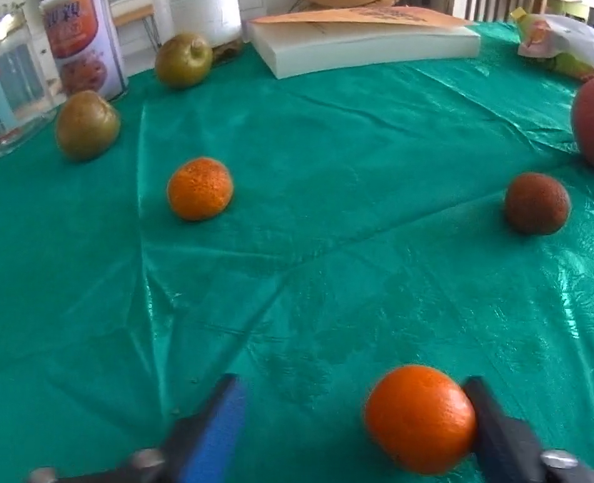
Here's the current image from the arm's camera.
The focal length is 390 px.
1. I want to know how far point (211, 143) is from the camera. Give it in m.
0.235 m
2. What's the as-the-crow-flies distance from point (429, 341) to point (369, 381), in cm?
2.7 cm
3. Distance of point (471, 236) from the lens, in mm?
162 mm
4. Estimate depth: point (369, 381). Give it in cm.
12.2 cm
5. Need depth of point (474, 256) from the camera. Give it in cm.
15.4 cm
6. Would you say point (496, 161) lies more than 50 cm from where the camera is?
no
